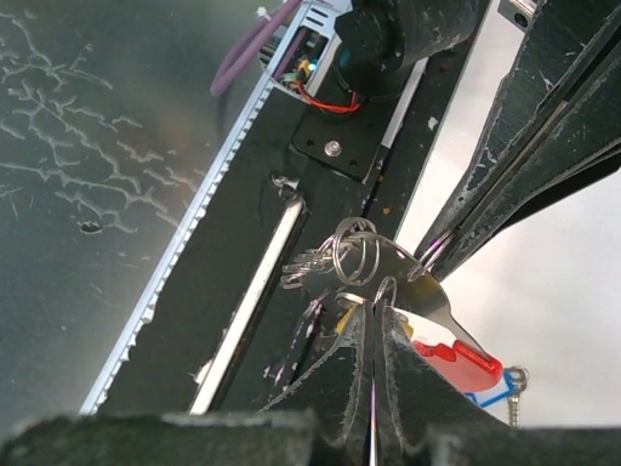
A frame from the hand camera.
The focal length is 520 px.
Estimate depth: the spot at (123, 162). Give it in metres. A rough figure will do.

0.44

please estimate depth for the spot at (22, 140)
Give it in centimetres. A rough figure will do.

43

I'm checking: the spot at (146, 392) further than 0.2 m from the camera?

Yes

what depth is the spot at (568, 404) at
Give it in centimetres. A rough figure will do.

42

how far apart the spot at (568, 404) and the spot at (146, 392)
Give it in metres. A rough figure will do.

0.35

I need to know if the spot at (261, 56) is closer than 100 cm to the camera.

Yes

